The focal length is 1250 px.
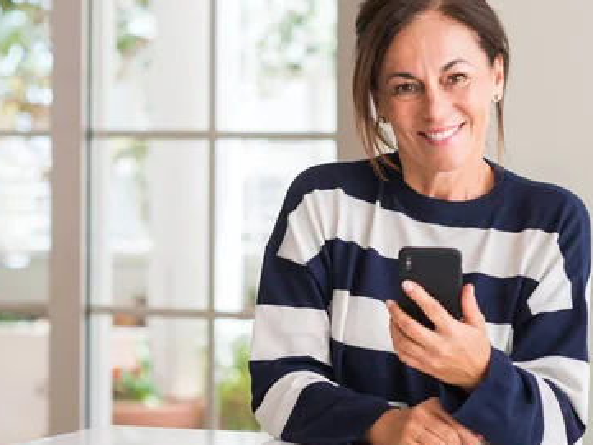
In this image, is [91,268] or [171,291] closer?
[91,268]

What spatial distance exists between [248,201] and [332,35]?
847 mm

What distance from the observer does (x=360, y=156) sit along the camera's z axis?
270 centimetres

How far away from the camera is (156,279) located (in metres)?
4.98

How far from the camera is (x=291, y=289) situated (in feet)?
5.85

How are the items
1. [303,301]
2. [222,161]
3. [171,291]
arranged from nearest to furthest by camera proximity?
[303,301]
[222,161]
[171,291]

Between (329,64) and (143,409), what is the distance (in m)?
1.89

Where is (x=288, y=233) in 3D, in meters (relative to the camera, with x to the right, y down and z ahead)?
(-0.01, 0.02, 1.83)

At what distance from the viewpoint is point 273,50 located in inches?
221

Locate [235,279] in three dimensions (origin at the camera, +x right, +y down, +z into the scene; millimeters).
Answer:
(-215, 204, 4409)

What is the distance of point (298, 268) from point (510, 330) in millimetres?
311

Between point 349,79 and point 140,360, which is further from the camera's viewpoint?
point 140,360

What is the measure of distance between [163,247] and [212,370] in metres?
2.07

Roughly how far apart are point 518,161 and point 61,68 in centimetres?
115

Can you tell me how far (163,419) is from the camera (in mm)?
4801

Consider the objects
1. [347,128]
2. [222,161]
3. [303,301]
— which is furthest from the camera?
[222,161]

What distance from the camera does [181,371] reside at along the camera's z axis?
522 centimetres

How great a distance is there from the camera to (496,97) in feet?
6.15

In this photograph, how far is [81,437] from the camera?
156 cm

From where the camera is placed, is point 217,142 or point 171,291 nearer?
point 217,142

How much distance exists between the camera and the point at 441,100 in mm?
1760

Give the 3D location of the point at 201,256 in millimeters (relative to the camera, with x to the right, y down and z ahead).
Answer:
(-380, 138, 4967)

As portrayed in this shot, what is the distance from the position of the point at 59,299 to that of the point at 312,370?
1.36 metres
